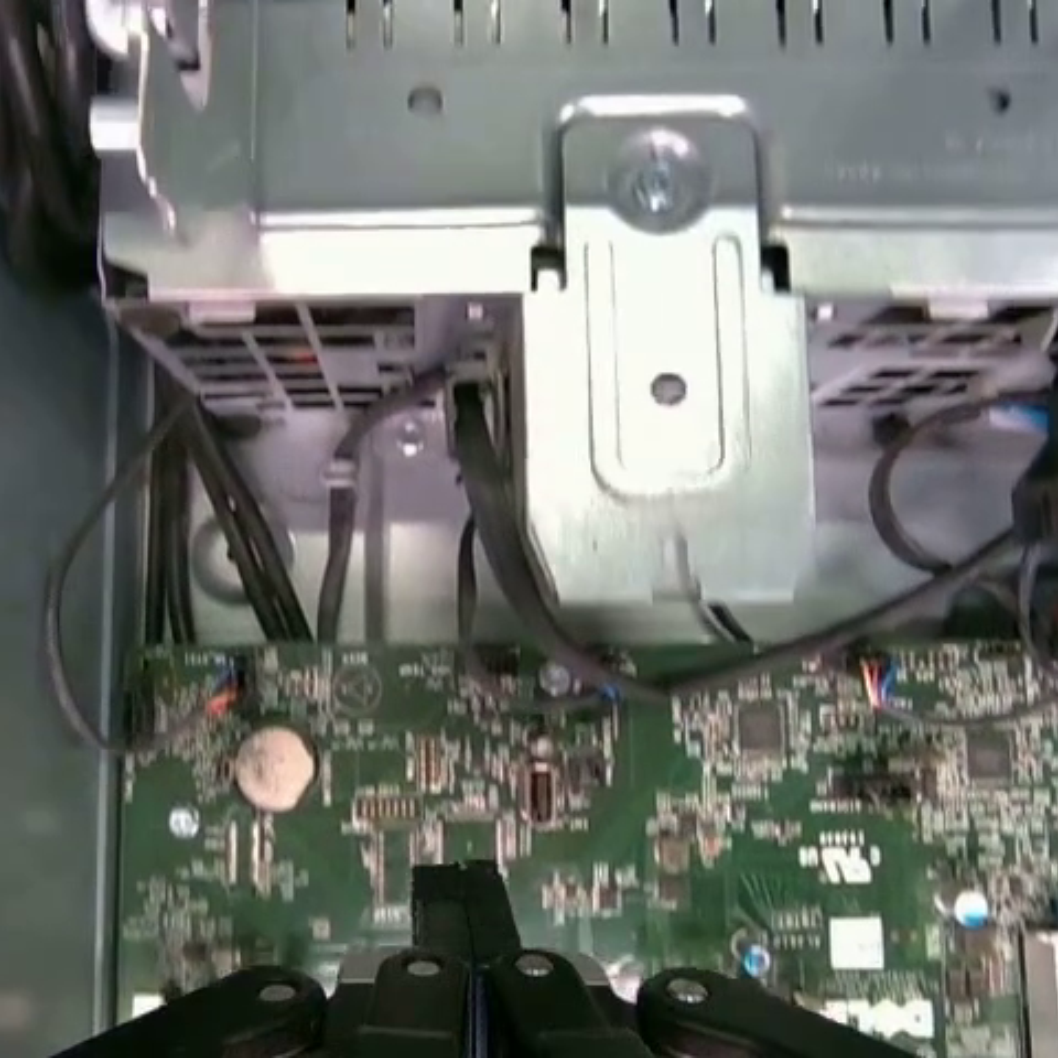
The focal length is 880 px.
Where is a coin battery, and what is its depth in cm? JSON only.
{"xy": [274, 763], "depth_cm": 21.6}
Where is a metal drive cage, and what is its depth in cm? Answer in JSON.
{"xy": [660, 331], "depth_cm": 14.8}
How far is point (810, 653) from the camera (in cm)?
21.5
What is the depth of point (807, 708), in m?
0.222
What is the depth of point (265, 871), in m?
0.220
